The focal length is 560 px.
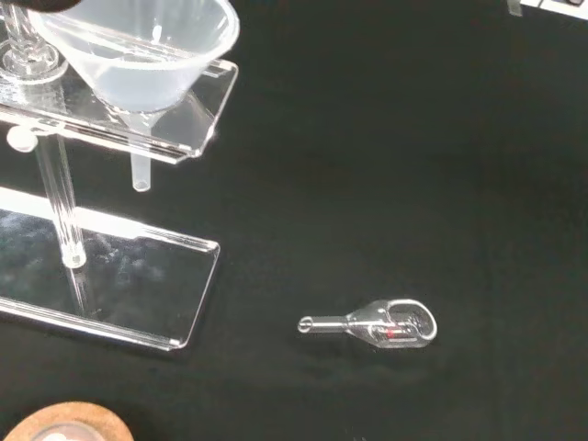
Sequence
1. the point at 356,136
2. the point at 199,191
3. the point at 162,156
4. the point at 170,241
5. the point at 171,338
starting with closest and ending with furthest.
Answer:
the point at 162,156, the point at 171,338, the point at 170,241, the point at 199,191, the point at 356,136

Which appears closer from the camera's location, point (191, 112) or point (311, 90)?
point (191, 112)

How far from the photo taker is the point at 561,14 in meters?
0.823

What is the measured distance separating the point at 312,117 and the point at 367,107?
0.217 feet

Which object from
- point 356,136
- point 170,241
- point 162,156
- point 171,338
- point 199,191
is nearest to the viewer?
point 162,156

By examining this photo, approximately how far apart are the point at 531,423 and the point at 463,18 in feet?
1.804

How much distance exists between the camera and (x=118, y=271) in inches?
16.73

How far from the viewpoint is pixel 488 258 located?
1.646ft

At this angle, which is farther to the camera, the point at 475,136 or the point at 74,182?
the point at 475,136

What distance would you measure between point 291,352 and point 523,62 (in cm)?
52.2

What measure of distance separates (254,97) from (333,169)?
4.73 inches

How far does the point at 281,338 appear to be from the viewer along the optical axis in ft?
1.362

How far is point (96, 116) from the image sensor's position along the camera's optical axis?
26.2 cm

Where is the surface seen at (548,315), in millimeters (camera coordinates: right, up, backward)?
(210, -79, -474)

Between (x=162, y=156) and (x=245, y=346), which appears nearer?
(x=162, y=156)

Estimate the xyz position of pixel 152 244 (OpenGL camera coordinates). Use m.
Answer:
(-0.114, -0.019, -0.445)

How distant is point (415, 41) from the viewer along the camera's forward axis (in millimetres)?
704

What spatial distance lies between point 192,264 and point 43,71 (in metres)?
0.209

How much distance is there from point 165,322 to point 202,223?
0.096 metres

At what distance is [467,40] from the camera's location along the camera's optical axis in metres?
0.728

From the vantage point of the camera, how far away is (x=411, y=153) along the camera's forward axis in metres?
0.571

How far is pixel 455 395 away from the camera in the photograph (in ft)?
1.354

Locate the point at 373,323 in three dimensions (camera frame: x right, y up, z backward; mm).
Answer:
(58, -77, -421)
